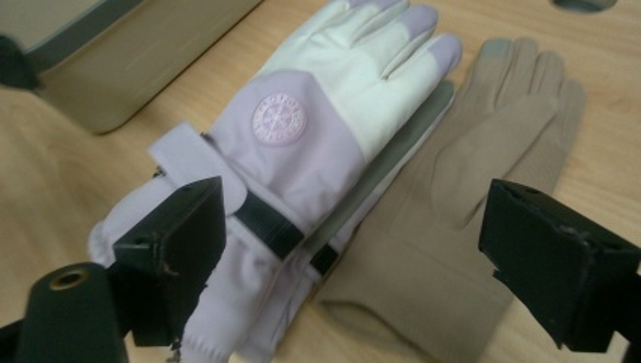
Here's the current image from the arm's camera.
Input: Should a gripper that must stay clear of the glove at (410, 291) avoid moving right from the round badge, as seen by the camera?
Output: Yes.
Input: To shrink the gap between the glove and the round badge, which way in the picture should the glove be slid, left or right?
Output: Left.
